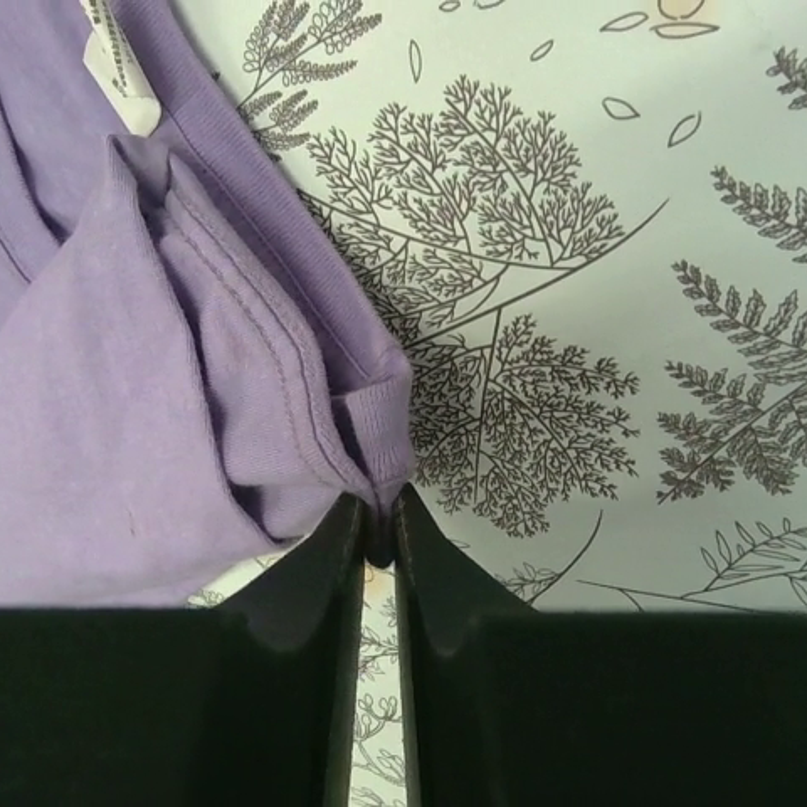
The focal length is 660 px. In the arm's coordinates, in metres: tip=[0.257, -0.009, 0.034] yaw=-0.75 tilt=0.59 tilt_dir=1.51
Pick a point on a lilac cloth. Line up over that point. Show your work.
Lilac cloth: pixel (113, 345)
Going straight down, the gripper lands at: (420, 447)
Error right in the picture: about -0.070 m
Error up in the picture: about 0.027 m
Picture right, in the arm's axes = (cos(yaw), sin(yaw)) = (cos(-0.75), sin(-0.75)) = (0.732, -0.682)
Picture up, in the arm's axes = (-sin(yaw), cos(yaw)) = (0.682, 0.732)
Move = error right * picture right + error up * picture up = -0.070 * (0.732, -0.682) + 0.027 * (0.682, 0.732) = (-0.033, 0.068) m
Target = tip + move = (0.257, -0.009) + (-0.033, 0.068) = (0.224, 0.059) m
Length of the move = sqrt((-0.033)^2 + 0.068^2) = 0.076 m
Already lined up (within 0.02 m)? 0.076 >= 0.02, so no
